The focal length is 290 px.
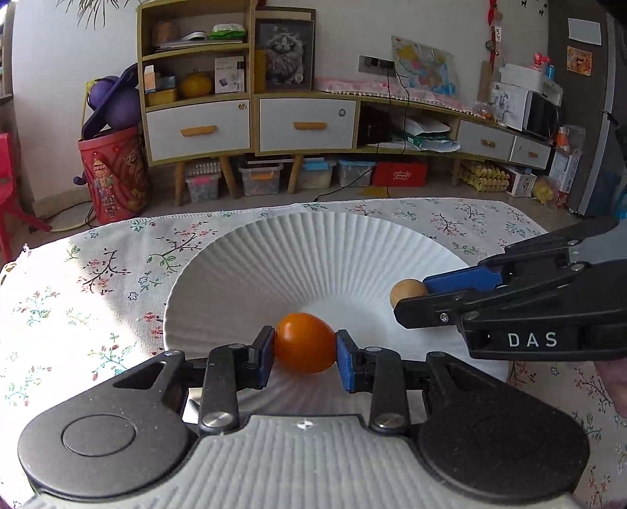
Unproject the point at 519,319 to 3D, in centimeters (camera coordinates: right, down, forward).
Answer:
(7.0, 1.7, 7.5)

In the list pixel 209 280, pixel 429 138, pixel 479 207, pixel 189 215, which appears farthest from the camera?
pixel 429 138

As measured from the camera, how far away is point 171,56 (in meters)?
0.71

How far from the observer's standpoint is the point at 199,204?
103.5cm

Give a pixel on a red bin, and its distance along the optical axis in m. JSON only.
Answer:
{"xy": [113, 172], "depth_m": 0.823}

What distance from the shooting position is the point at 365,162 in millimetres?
1137

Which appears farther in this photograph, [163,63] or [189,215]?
[163,63]

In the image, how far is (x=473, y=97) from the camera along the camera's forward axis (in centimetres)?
123.6

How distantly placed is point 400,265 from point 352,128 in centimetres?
93.0

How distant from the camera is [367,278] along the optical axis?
22.0 cm

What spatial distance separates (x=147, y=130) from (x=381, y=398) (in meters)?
1.02

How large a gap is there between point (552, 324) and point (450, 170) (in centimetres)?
151.3

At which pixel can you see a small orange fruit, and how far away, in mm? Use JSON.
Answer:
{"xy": [305, 342], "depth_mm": 134}

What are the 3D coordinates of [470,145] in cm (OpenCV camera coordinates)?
(79.4, -58.7, 115.0)

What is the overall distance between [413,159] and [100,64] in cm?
143.5

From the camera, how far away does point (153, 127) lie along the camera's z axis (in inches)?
31.02

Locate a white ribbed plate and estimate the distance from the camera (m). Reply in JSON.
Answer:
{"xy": [321, 250], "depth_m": 0.230}

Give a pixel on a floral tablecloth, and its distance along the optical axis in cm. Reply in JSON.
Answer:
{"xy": [98, 282], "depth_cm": 20.9}

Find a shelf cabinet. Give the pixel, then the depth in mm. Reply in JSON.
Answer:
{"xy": [235, 98], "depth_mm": 819}

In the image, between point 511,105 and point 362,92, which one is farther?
point 511,105

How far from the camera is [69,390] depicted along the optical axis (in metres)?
0.13

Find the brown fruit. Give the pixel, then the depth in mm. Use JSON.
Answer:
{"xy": [405, 291], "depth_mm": 163}

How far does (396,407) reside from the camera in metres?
0.07
